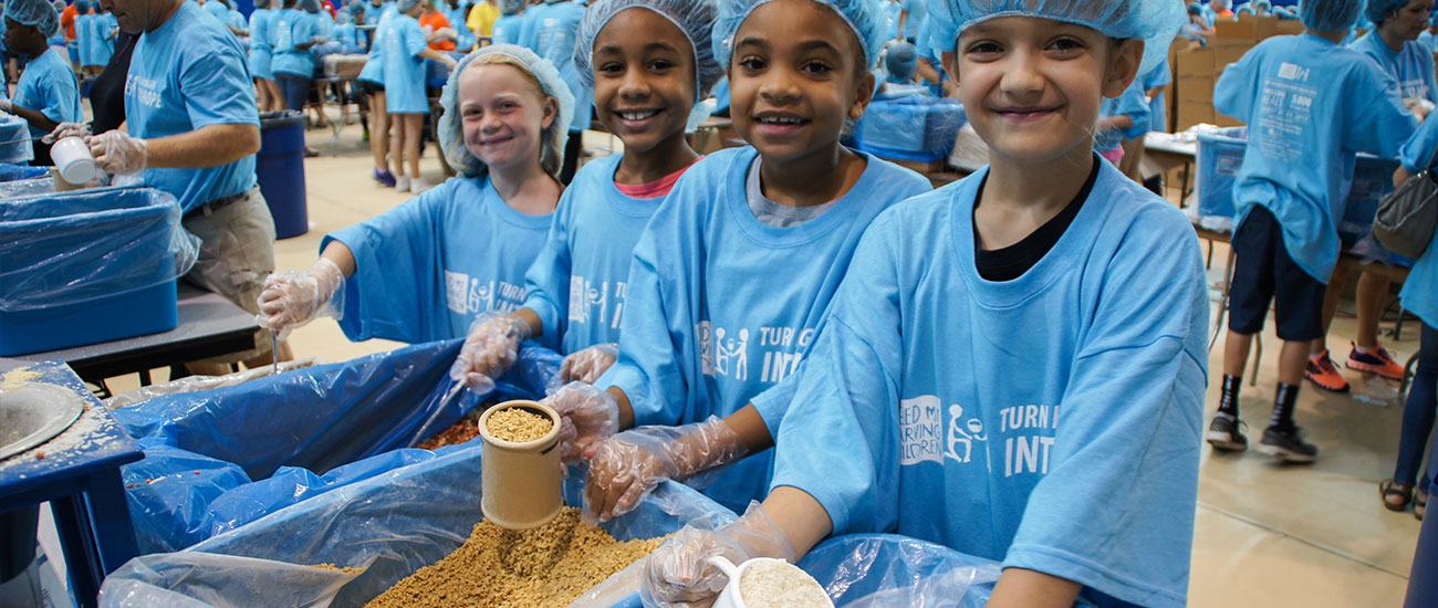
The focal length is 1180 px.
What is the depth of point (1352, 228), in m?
2.91
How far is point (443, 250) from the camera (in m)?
2.10
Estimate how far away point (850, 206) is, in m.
1.44
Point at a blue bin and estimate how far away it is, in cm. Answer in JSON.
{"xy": [283, 171], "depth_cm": 471.7}
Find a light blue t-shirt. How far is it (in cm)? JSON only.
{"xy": [733, 301], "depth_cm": 147.7}
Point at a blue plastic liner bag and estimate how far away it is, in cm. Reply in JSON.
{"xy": [297, 439], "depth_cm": 170.1}
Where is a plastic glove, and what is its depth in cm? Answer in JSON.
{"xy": [655, 462], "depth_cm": 133.4}
